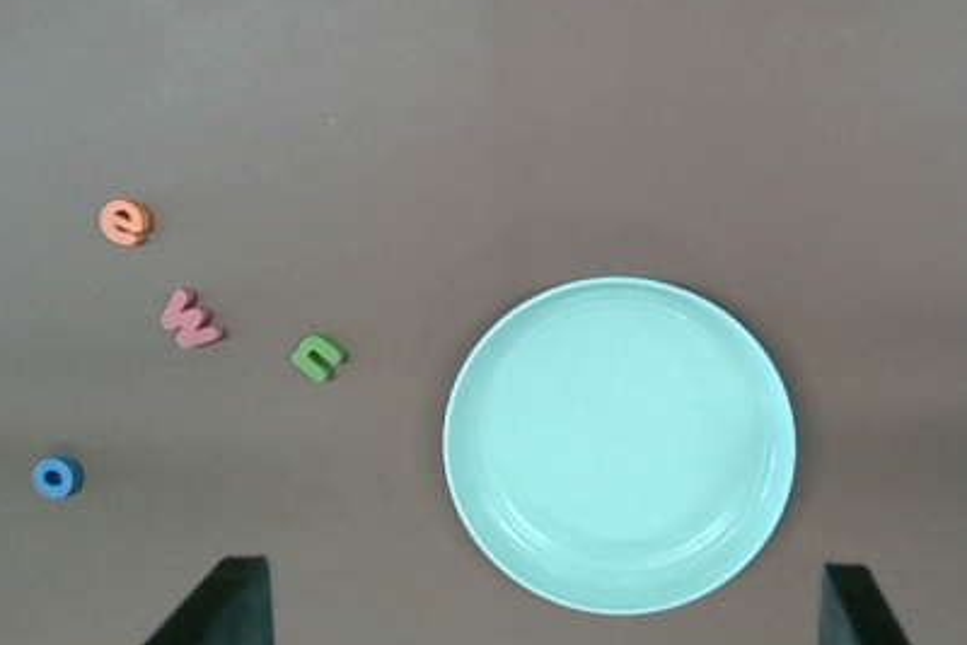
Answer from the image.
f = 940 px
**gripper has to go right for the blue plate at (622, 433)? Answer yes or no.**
yes

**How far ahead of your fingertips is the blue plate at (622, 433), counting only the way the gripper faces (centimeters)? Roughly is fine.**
37 cm more.

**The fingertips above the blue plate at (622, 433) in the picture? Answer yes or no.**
No.

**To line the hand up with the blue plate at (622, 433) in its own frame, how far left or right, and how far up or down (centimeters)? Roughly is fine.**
Move 2 cm right and 9 cm down.

